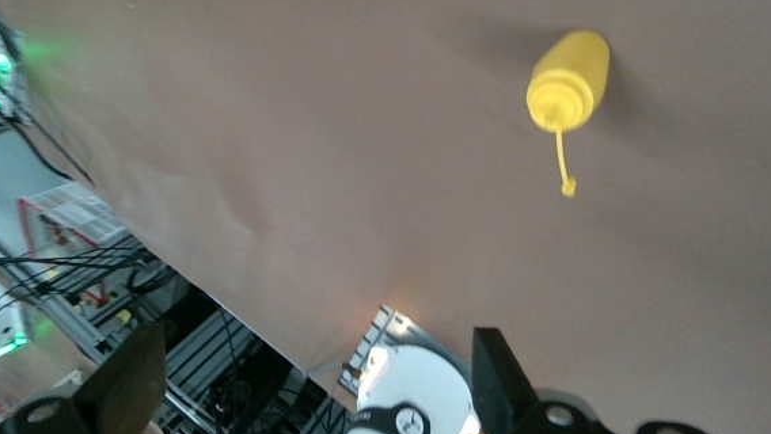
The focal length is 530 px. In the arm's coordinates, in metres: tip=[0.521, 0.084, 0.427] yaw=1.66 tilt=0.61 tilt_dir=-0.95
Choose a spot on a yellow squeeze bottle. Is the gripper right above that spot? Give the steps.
Yellow squeeze bottle: at (569, 77)
Where the gripper would land: (538, 95)
Offset right in the image ≈ 0.019 m
Offset up in the image ≈ 0.014 m
Image right, in the arm's axes = (cos(yaw), sin(yaw)) = (cos(1.66), sin(1.66)) = (-0.089, 0.996)
Image up, in the arm's axes = (-sin(yaw), cos(yaw)) = (-0.996, -0.089)
Move = offset right * image right + offset up * image up = 0.019 * (-0.089, 0.996) + 0.014 * (-0.996, -0.089) = (-0.016, 0.018) m
New position = tip + move = (0.521, 0.084) + (-0.016, 0.018) = (0.505, 0.102) m
Distance to move = sqrt((-0.016)^2 + 0.018^2) = 0.024 m
Lined up (within 0.02 m)? 0.024 >= 0.02, so no
